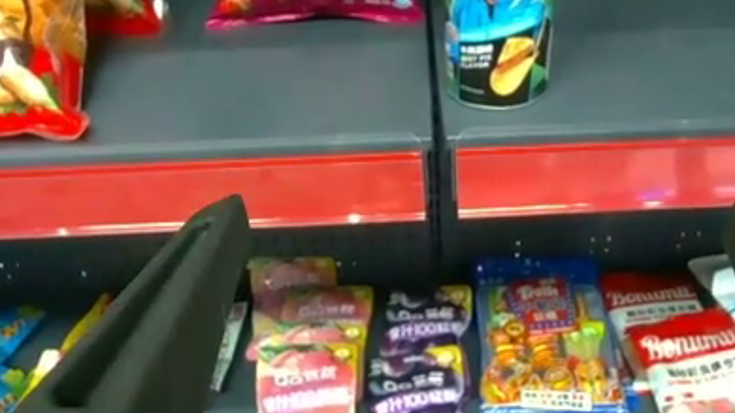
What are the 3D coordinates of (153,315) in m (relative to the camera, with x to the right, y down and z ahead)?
(-0.032, 0.017, 0.097)

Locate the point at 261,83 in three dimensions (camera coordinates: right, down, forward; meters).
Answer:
(-0.067, -0.080, 0.424)

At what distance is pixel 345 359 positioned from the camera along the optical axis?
0.689m

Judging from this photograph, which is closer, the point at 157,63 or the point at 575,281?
the point at 157,63

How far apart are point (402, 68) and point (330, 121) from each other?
0.084 metres

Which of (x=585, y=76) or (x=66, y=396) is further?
(x=585, y=76)

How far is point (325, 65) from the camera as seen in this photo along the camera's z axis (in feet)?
1.449

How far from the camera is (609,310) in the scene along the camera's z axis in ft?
2.354

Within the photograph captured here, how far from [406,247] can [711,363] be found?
15.23 inches

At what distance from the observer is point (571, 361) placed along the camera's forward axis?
65.7cm

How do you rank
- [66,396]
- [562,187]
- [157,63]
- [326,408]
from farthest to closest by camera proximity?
[326,408] → [157,63] → [562,187] → [66,396]

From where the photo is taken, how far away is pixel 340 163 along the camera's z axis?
35.2 cm

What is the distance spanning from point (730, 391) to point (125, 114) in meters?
0.630

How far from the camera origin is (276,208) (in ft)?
1.185

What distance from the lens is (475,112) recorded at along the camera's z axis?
1.212 feet

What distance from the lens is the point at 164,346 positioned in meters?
0.093

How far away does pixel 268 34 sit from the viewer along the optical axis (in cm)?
49.6

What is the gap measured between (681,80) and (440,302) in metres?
0.448

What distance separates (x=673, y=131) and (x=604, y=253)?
1.641 ft

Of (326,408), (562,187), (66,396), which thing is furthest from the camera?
(326,408)

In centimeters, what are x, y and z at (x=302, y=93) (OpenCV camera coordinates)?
(-3.9, -7.1, 40.8)

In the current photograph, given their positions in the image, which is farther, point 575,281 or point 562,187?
point 575,281

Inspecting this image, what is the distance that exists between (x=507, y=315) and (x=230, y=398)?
0.336 meters
